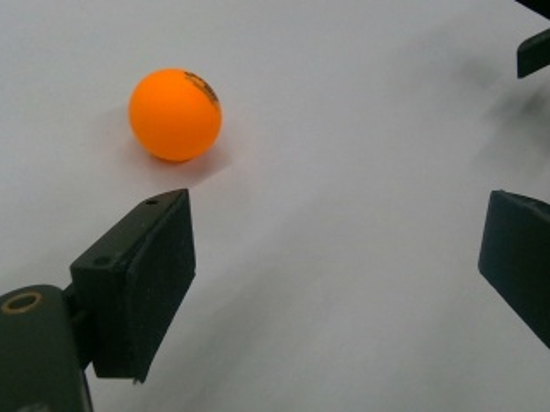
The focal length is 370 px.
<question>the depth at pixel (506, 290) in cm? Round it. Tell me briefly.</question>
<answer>Maybe 9 cm.</answer>
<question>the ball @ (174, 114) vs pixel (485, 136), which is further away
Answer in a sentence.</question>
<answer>That's pixel (485, 136).</answer>
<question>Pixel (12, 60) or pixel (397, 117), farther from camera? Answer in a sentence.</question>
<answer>It's pixel (397, 117).</answer>
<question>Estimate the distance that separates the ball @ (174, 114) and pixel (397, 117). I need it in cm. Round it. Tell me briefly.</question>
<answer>Estimated: 15 cm.</answer>
